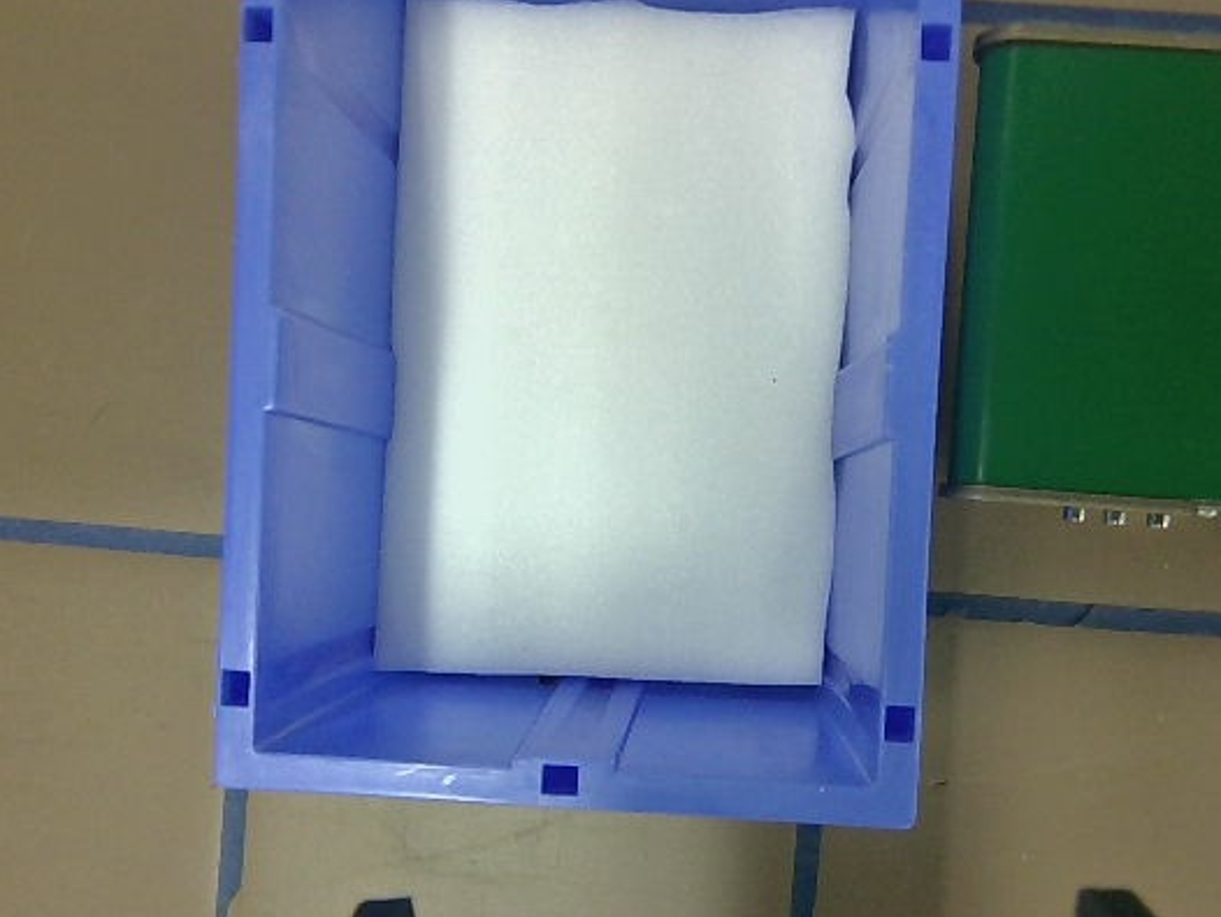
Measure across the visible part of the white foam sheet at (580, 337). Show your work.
Actual span ≈ 16.7 cm
Edge pixels: (396, 329), (839, 350)
Apparent span = sqrt((839 - 396)^2 + (350 - 329)^2) = 443 px
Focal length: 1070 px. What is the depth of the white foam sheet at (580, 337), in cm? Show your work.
Depth = focal length * actual span / apparent span = 1070 * 16.7 / 443 = 40.3 cm
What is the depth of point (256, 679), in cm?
30.8
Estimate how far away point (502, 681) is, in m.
0.418
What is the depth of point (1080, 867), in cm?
43.3
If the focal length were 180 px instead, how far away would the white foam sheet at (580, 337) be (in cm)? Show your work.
Depth = focal length * actual span / apparent span = 180 * 16.7 / 443 = 6.8 cm
